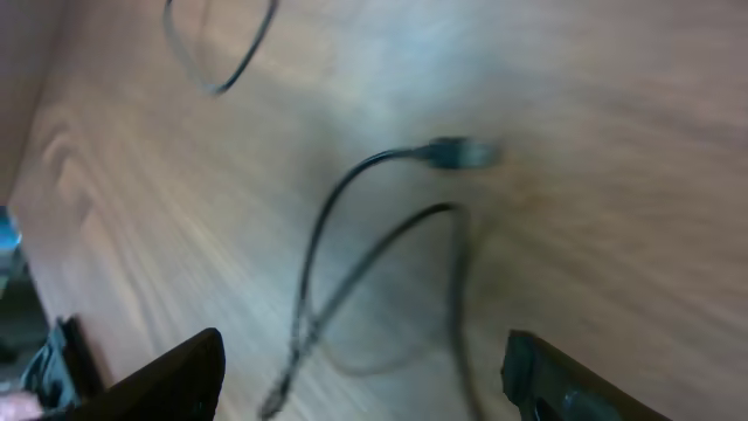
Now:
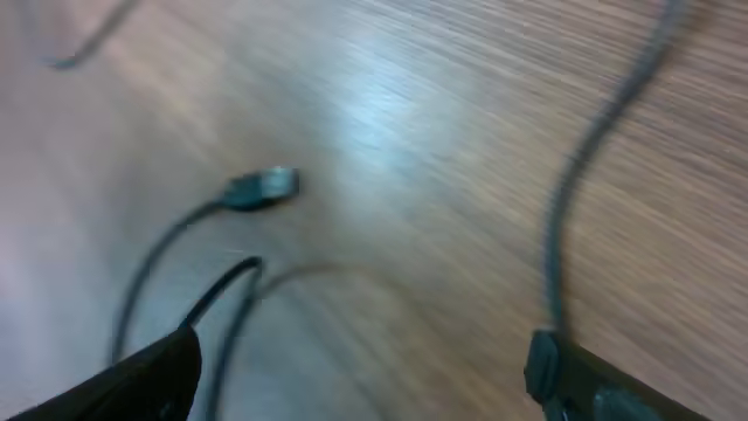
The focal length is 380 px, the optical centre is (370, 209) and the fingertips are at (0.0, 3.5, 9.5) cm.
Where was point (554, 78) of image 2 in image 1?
out of view
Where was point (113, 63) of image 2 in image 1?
[269, 73]
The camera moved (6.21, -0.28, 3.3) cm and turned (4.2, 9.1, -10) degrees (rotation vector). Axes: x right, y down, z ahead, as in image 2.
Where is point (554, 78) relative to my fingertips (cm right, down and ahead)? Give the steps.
Match in image 1: out of view, so can't triangulate
Depth by eye ≈ 12.8 cm
Right of the camera = (x - centre x) × depth / focal length = (554 - 370) × 12.8 / 380 = 6.2 cm
Down from the camera = (y - centre y) × depth / focal length = (78 - 209) × 12.8 / 380 = -4.4 cm
Offset = (right, down, depth) - fingertips = (6.2, -4.4, 12.8) - (0.0, 3.5, 9.5) = (6.2, -7.9, 3.3) cm
Would closing now pinch that exact spot? no
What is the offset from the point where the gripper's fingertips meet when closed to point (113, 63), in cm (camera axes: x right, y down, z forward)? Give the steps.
Match in image 1: (269, 73)
Lens distortion: small
Corrected for the turn = (269, 73) rotated by (-4.2, -9.1, 10) degrees = (229, 76)
Disparity in x = 229 - 113 = 116 px
Pixels from centre = 229 - 370 = -141 px
Depth = (focal length × move right - pixels from centre × move ahead) / disparity = (380 × 6.21 - (-141) × 3.3) / 116 = (2359.8 - (-465.3)) / 116 = 2825.1 / 116 = 24.4 cm
Right of the camera ≈ -16.7 cm
Down from the camera ≈ -9.4 cm
Offset = (right, down, depth) - fingertips = (-16.7, -9.4, 24.4) - (0.0, 3.5, 9.5) = (-16.7, -12.9, 14.9) cm
Would closing now pinch that exact spot? no
